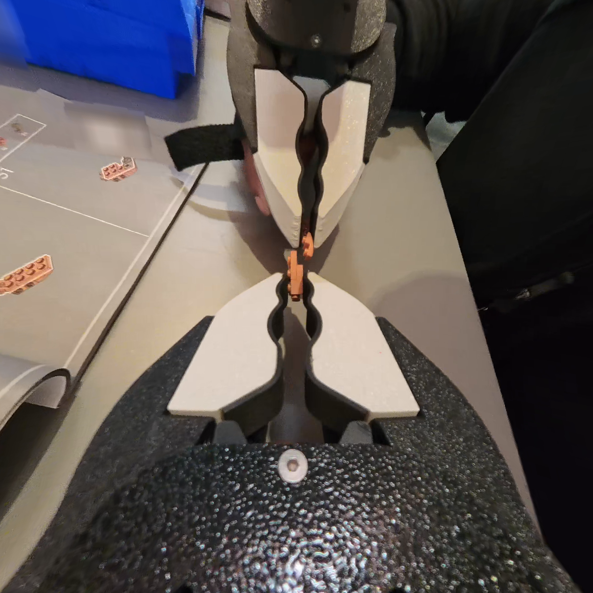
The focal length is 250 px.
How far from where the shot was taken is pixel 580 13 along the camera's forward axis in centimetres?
19.1

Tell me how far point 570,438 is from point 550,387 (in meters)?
0.031

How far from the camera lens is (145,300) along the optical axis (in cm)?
14.9

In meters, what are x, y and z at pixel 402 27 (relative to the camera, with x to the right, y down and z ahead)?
(0.108, -0.272, 0.252)

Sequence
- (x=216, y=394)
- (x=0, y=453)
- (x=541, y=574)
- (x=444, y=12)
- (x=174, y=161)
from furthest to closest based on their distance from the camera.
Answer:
(x=444, y=12), (x=174, y=161), (x=0, y=453), (x=216, y=394), (x=541, y=574)

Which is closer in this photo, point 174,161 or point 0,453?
point 0,453

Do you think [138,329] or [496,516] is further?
[138,329]

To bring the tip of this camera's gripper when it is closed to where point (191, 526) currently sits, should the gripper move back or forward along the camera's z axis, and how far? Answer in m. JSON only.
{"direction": "back", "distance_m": 0.101}

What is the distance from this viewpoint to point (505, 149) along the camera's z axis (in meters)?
0.232

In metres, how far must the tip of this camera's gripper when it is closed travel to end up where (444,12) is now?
0.340

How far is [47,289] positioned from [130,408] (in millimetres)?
120

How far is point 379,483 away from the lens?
4.7 cm

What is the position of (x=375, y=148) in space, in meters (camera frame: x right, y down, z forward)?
(0.094, -0.176, 0.296)

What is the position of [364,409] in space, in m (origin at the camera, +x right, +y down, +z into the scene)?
(0.017, 0.029, 0.063)

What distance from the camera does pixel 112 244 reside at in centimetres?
15.4

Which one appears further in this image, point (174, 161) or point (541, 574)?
point (174, 161)

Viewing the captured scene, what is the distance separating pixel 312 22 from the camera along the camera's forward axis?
0.127 metres

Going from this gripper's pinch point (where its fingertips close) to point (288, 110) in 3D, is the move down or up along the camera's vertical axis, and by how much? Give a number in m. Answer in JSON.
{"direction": "up", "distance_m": 0.089}

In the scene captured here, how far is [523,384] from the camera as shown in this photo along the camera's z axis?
190 mm

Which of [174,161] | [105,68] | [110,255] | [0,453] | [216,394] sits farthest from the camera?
[105,68]

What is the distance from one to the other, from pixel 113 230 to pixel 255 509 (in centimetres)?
17.7

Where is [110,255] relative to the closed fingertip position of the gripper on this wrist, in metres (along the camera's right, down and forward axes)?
(-0.112, -0.014, 0.008)

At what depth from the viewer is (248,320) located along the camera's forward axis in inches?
3.64

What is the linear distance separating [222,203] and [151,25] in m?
0.129

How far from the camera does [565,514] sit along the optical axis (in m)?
0.154

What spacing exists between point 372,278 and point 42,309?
0.699 ft

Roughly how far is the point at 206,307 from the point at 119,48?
21.1cm
